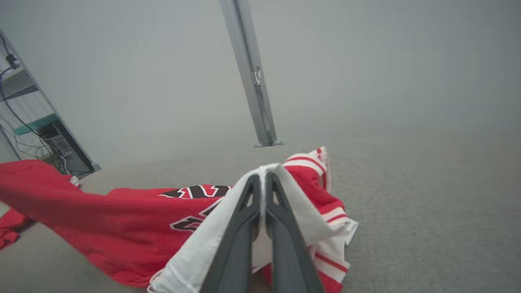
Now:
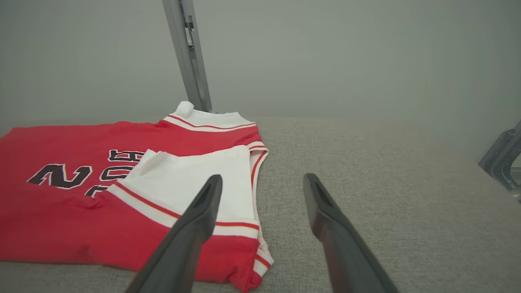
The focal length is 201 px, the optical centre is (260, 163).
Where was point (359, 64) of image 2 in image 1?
[420, 77]
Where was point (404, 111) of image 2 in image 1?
[481, 116]
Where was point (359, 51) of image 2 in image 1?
[418, 65]
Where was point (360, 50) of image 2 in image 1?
[420, 64]
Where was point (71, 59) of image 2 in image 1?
[166, 111]
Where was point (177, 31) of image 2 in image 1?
[246, 77]
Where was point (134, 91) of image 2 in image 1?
[212, 130]
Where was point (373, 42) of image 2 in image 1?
[433, 54]
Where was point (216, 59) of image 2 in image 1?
[279, 94]
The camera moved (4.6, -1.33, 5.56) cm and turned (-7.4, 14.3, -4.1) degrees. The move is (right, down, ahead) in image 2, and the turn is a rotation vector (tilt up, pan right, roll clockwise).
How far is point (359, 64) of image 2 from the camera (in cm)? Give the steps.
In image 1: (420, 77)
Lens distortion: small
Without the rotation = (420, 77) rotated by (7.4, -14.3, 4.1) degrees = (362, 70)
Shift in y = 70 - 64 = 6 px, too small to triangulate
Depth ~ 54.2 cm
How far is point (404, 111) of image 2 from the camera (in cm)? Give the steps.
In image 1: (481, 116)
Lens distortion: too large to triangulate
Depth ~ 61.3 cm
